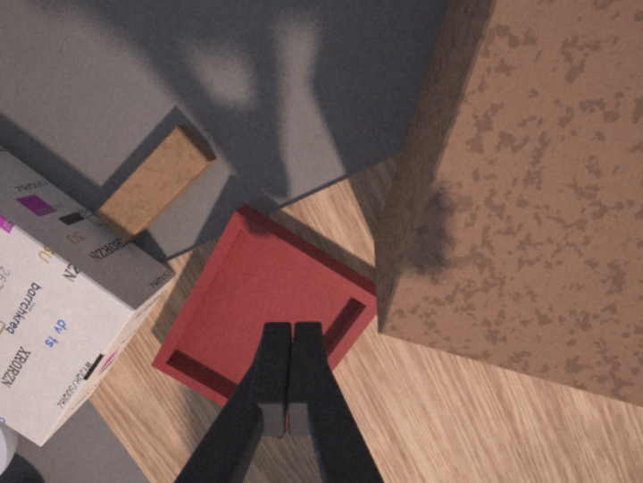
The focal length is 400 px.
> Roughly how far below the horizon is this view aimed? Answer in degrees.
71
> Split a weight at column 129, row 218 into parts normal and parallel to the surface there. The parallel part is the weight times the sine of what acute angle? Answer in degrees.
0
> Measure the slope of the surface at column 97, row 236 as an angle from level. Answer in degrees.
90
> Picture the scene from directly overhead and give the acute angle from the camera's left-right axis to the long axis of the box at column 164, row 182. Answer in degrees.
41
